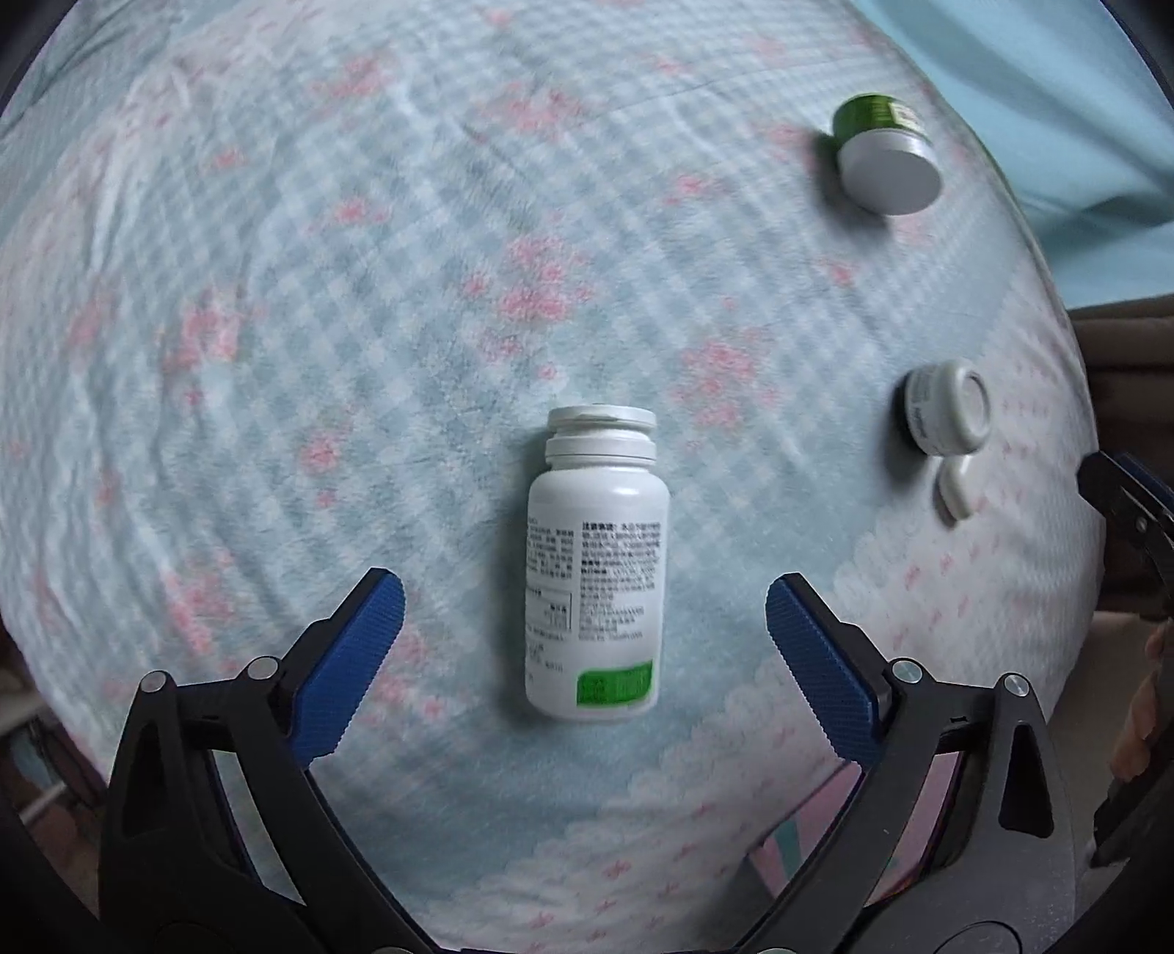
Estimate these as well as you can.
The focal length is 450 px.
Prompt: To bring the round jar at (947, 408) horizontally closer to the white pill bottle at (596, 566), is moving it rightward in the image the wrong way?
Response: yes

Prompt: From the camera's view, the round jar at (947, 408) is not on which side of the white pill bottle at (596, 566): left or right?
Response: left

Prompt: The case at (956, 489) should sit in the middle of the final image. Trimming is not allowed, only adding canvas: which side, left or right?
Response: right

